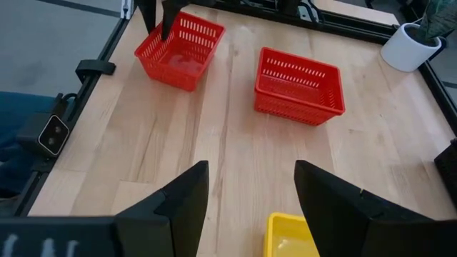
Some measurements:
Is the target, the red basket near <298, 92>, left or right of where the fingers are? right
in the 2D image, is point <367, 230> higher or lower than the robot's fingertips lower
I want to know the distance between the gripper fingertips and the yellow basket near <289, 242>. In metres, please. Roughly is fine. 0.24 metres
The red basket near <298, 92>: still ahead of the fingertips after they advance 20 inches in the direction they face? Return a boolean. false
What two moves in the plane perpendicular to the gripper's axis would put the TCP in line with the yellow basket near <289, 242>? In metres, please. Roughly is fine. 0.07 metres right / 0.19 metres down
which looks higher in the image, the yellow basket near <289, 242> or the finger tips the finger tips
